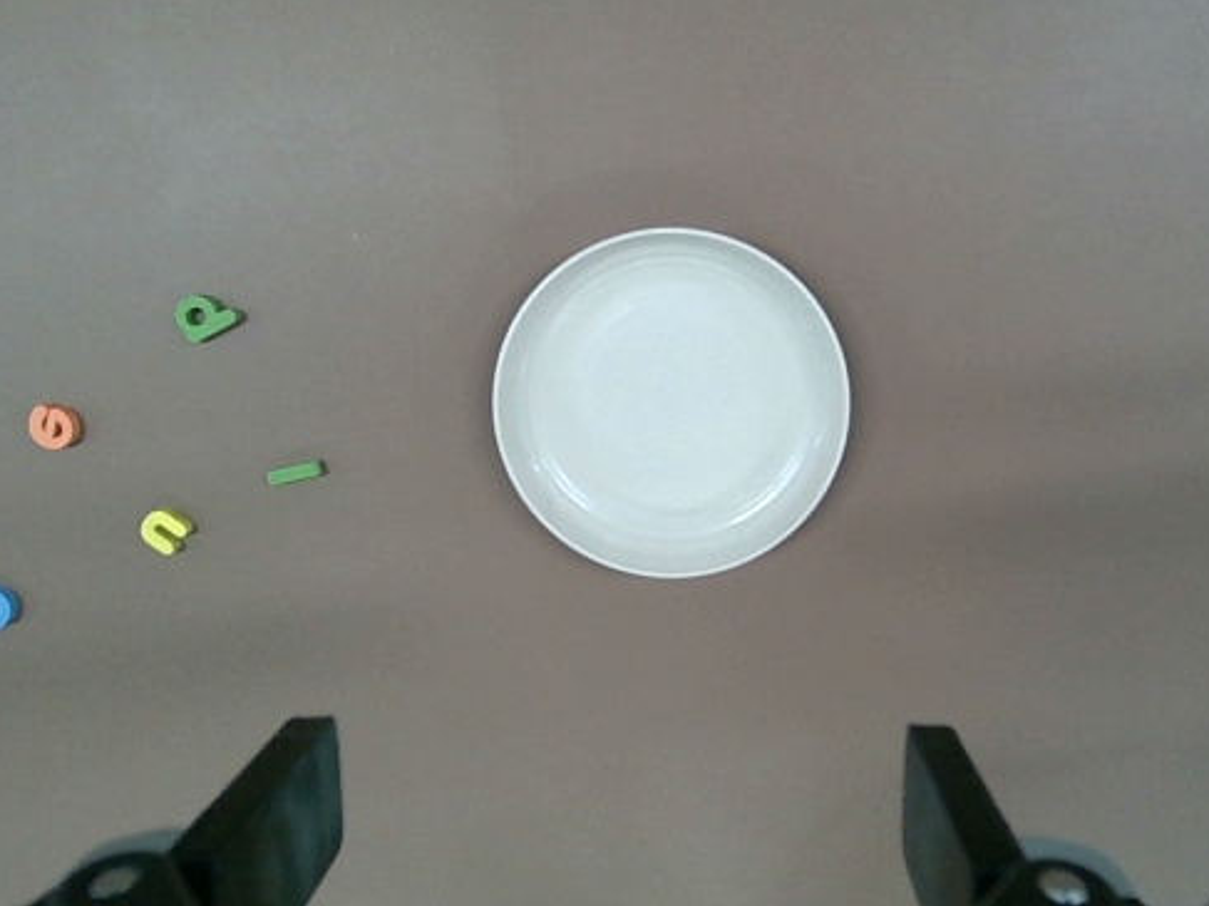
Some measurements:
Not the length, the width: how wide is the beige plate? Roughly 19.9 cm
